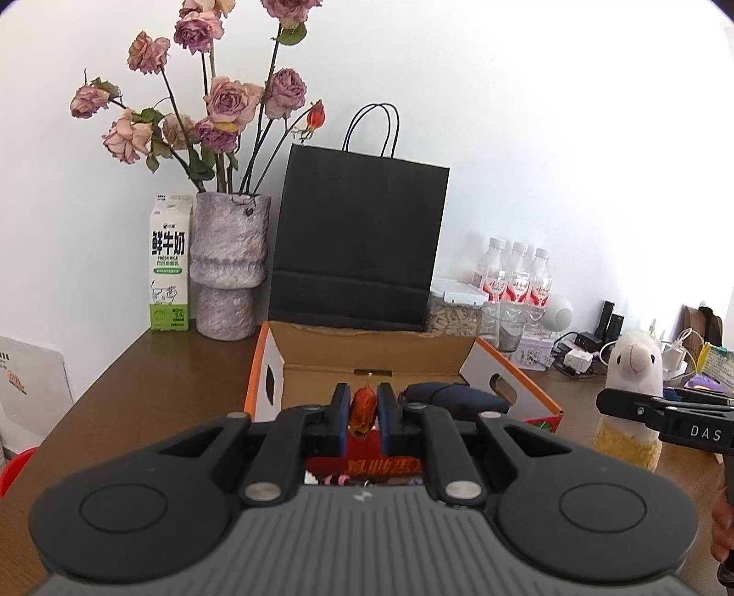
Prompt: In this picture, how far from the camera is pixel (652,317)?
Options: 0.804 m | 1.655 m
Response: 0.804 m

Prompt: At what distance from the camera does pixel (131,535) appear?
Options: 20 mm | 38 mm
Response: 38 mm

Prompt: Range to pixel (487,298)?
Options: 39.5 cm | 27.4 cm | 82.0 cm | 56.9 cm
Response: 56.9 cm

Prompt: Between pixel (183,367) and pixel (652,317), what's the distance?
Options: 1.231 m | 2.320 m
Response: 1.231 m

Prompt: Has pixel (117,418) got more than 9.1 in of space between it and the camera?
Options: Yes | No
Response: Yes

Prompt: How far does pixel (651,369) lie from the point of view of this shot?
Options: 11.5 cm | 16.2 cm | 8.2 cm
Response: 16.2 cm

